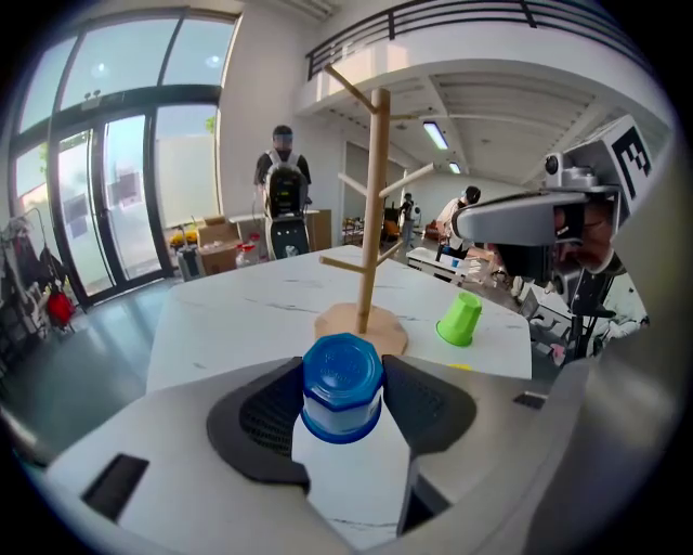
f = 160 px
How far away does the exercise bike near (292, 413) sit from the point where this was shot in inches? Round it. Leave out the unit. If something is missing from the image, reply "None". None
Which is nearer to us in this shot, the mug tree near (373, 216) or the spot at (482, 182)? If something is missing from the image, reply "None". mug tree near (373, 216)
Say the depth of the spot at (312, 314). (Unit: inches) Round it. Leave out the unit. 12
